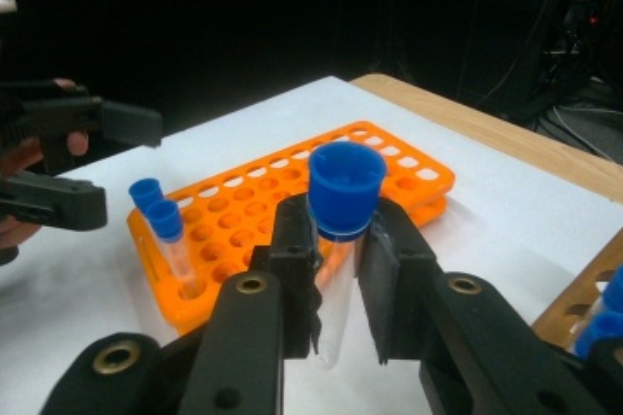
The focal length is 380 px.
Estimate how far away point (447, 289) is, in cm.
6.9
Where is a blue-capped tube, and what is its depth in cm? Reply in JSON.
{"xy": [163, 211], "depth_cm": 19.2}
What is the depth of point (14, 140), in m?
0.216
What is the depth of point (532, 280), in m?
0.277
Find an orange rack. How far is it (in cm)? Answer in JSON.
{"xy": [227, 203], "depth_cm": 30.1}
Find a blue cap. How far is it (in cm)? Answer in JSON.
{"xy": [346, 165], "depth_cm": 7.6}
